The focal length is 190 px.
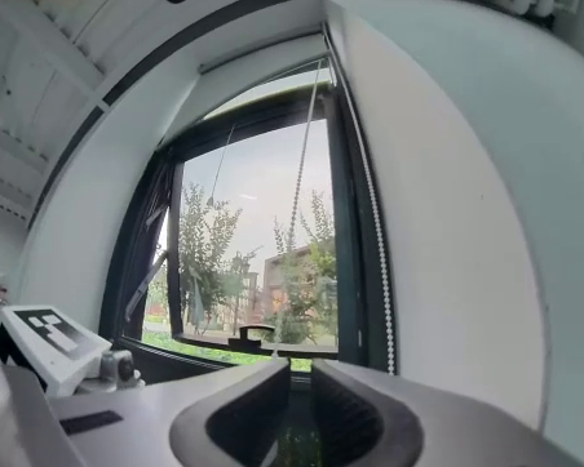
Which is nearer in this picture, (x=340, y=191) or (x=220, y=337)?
(x=340, y=191)

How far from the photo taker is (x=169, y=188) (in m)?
0.77

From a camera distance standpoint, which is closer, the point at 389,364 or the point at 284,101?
the point at 389,364

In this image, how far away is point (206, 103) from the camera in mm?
699

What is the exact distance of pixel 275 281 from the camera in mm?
559

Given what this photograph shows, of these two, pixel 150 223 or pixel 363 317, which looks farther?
pixel 150 223

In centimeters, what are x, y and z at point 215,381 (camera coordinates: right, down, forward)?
(-3.2, 5.9, 6.2)

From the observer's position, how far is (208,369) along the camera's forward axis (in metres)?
0.30

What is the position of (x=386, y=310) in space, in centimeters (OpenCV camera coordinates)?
(12.6, 9.9, 22.7)

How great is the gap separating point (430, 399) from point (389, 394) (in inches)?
0.60

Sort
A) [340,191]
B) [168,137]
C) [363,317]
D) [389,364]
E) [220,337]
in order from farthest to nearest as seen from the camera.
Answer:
[168,137] > [220,337] > [340,191] > [363,317] > [389,364]

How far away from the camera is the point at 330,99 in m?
0.53

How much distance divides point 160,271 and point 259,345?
18.99 inches

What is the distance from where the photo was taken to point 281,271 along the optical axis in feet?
1.84

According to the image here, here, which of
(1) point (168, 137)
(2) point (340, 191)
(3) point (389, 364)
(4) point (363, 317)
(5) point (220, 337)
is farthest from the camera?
(1) point (168, 137)

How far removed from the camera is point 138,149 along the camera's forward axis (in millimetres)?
655

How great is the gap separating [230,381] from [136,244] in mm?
727

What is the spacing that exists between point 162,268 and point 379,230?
30.36 inches

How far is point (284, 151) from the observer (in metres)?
0.66

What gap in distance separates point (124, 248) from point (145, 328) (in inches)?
11.54

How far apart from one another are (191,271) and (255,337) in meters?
0.34

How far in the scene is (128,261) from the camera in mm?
542

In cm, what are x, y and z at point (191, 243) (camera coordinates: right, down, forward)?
(-38.5, 3.0, 70.7)
